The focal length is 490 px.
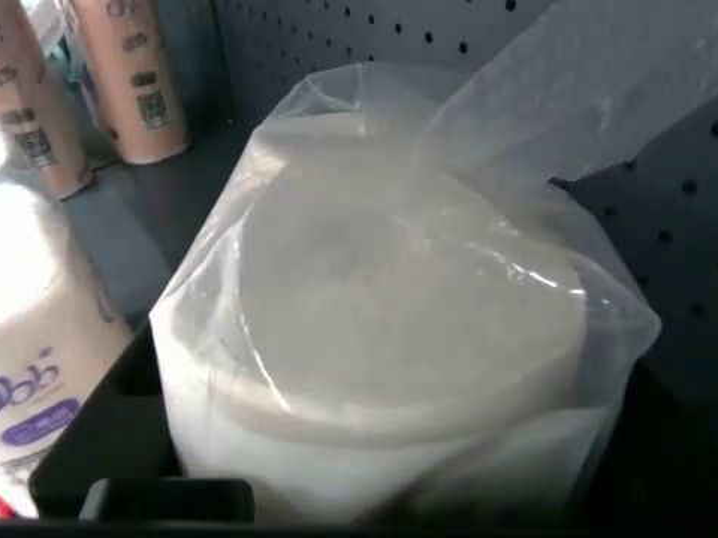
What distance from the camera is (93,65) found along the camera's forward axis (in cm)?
41.4

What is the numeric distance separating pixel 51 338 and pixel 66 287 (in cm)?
1.6

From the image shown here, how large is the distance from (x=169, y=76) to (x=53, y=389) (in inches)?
14.86

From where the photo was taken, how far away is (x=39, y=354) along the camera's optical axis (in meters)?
0.142

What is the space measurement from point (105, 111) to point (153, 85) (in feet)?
0.200

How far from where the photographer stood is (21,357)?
138 millimetres

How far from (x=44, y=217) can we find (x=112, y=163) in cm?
37.0

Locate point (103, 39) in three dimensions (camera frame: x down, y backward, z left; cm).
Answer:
(-19.4, -39.3, 21.5)

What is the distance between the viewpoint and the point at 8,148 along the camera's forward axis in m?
0.192

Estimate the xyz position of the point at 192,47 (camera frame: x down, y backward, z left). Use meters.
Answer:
(-0.243, -0.518, 0.182)

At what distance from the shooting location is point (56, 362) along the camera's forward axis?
0.148 metres

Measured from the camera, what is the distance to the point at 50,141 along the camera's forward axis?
398mm

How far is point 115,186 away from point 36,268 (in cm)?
35.6

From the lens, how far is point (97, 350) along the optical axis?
0.164 m

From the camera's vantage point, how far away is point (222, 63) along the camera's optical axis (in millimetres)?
497

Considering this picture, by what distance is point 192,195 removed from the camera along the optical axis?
0.437 meters

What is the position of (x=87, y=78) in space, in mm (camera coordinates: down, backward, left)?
(-187, -456, 266)
